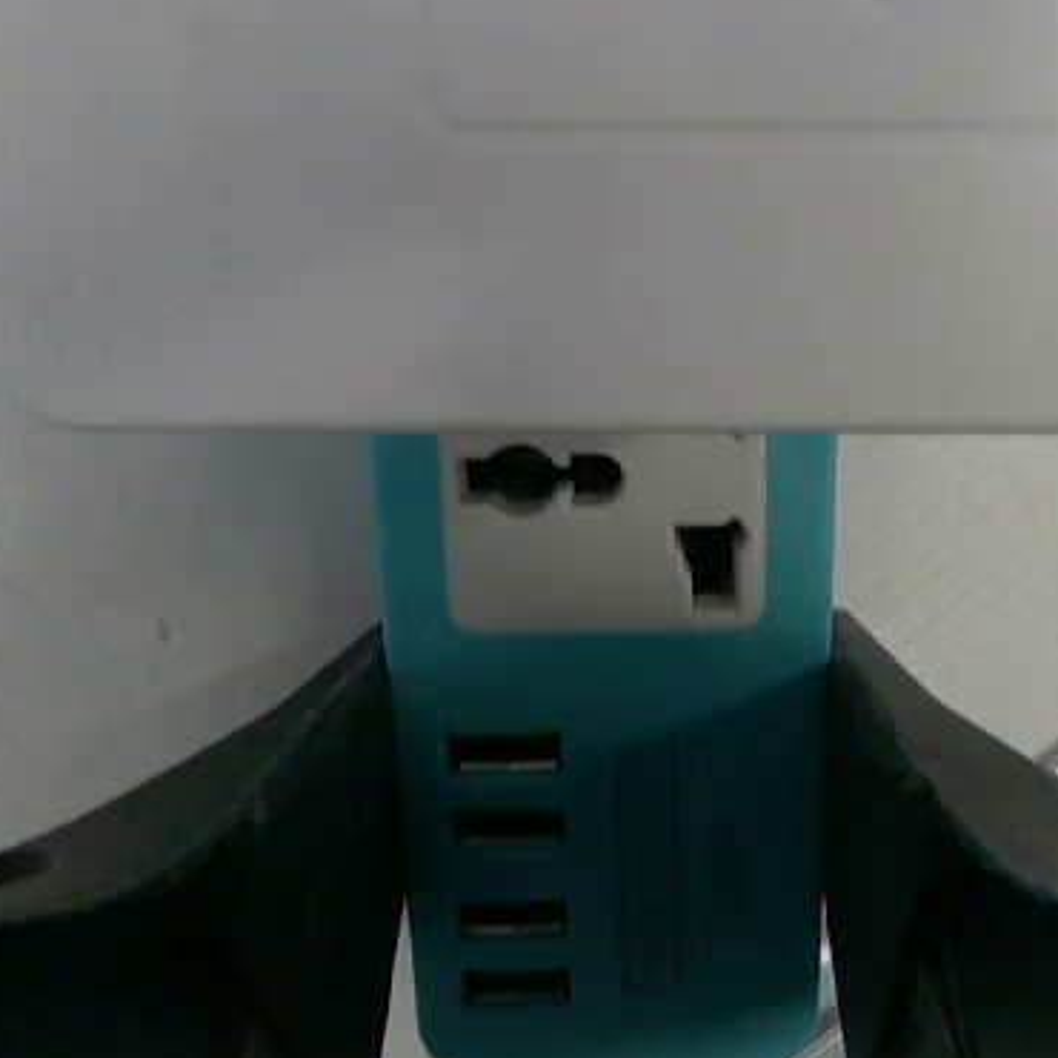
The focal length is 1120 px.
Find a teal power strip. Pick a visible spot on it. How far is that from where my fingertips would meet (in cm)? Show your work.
Where the fingertips would meet: pixel (623, 628), depth ≈ 14.8 cm
Teal power strip: pixel (613, 793), depth ≈ 12.1 cm
Ahead = object depth − fingertip depth = 12.1 − 14.8 = -2.7 cm
Right of the fingertips ≈ 0.0 cm
Down from the fingertips ≈ 1.3 cm
Total distance = √(ahead² + right² + down²) = √((-2.7)² + 0.0² + 1.3²) = 3.0 cm
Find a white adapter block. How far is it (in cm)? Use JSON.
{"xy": [670, 90], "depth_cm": 7.2}
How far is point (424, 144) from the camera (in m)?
0.07
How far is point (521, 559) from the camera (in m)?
0.12
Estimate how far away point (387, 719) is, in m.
0.12
